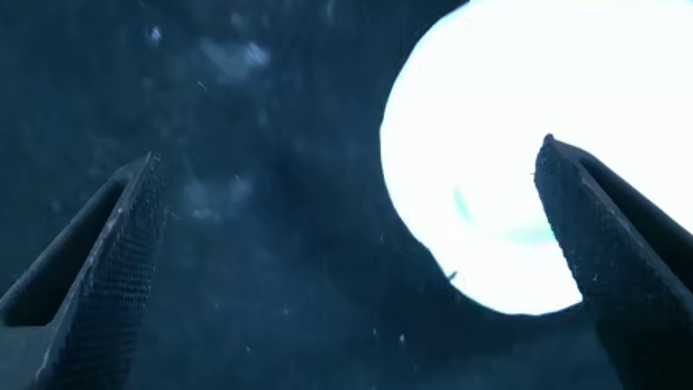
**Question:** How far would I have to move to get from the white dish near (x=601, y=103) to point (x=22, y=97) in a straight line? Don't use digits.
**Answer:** Seven inches

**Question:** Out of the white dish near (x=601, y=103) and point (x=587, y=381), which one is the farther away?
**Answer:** Point (x=587, y=381)

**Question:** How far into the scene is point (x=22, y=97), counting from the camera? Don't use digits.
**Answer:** Six inches

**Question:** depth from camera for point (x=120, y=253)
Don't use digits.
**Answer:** Four inches

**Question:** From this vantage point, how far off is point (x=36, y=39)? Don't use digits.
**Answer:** Six inches

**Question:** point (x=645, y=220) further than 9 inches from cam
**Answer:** Nope

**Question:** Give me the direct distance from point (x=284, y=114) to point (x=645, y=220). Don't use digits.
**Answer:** Four inches

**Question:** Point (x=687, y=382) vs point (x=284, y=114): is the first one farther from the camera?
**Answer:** Nope

